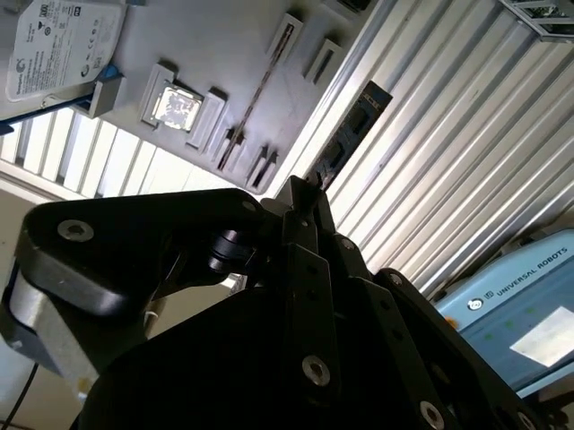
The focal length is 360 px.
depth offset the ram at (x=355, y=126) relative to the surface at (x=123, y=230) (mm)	58
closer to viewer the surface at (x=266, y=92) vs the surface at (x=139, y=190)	surface at (x=266, y=92)
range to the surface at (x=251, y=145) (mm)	334
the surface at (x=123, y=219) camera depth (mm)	81
